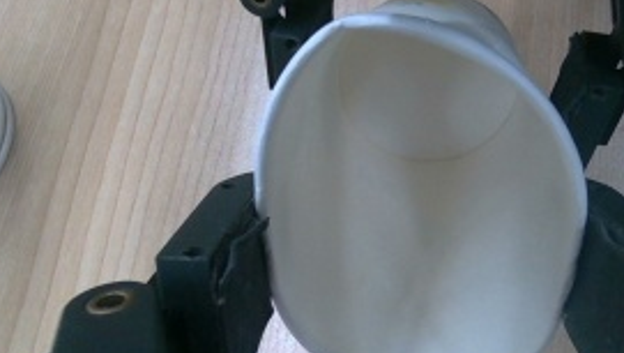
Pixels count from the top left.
How far away from the viewer does point (599, 38) sit? Measure in inches. Return JSON. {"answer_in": 3.5}
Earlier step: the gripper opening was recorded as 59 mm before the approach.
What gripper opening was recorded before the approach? 59 mm
What distance is point (411, 91) from the camera at? Measure in inches. Return JSON. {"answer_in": 5.6}
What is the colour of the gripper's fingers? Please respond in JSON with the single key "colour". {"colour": "black"}
which of the single white paper cup seen at (420, 218) and point (362, 335) does the camera see from farther away
Return JSON. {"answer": "single white paper cup seen at (420, 218)"}
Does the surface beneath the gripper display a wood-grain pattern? Yes, it does.
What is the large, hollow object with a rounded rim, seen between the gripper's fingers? The object is a paper cup.
